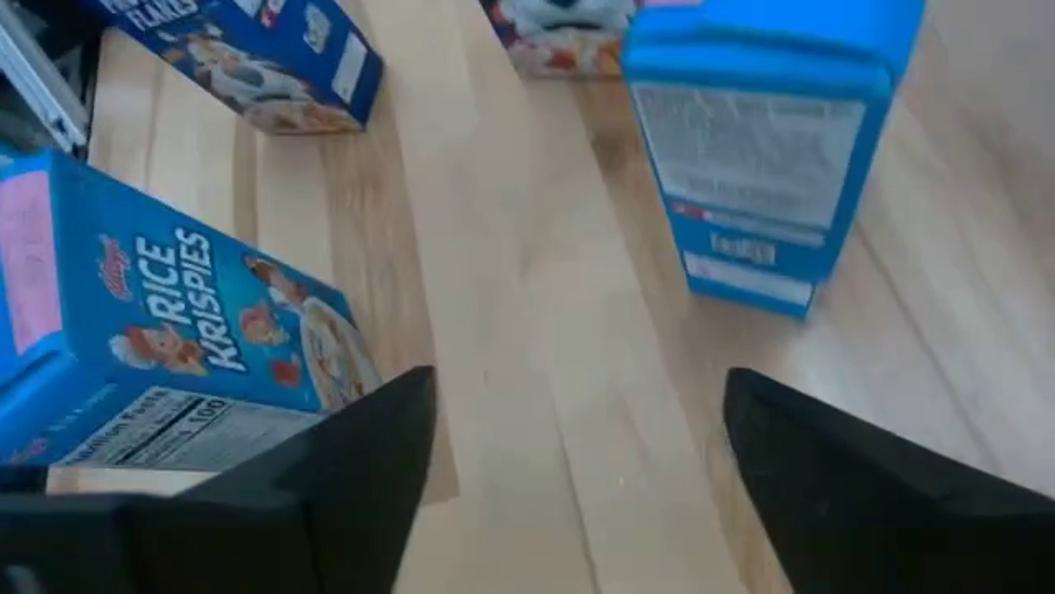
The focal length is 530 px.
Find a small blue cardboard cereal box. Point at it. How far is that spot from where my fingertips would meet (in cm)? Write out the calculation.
Where the fingertips would meet: pixel (584, 388), depth ≈ 10.9 cm
Small blue cardboard cereal box: pixel (185, 348), depth ≈ 14.2 cm
Ahead = object depth - fingertip depth = 14.2 - 10.9 = 3.3 cm
Right of the fingertips ≈ -10.4 cm
Down from the fingertips ≈ -0.5 cm
Total distance = √(ahead² + right² + down²) = √(3.3² + (-10.4)² + (-0.5)²) = 10.9 cm
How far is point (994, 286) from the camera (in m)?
0.156
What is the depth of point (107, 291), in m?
0.131
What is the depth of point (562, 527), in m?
0.177
